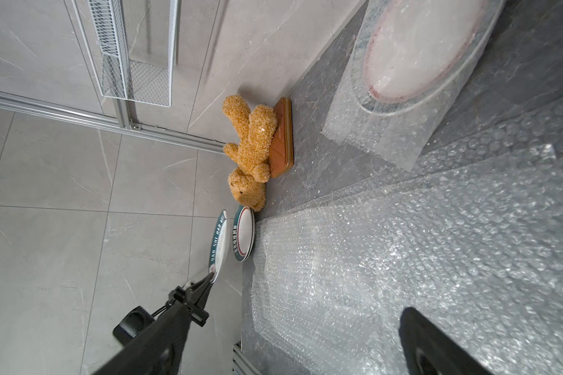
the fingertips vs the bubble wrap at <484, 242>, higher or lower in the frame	Lower
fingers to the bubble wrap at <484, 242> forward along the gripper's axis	4.4 in
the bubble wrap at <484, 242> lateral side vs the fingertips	Right
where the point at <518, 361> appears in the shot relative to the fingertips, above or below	Below
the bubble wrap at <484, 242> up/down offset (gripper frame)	Down: 2.0 in
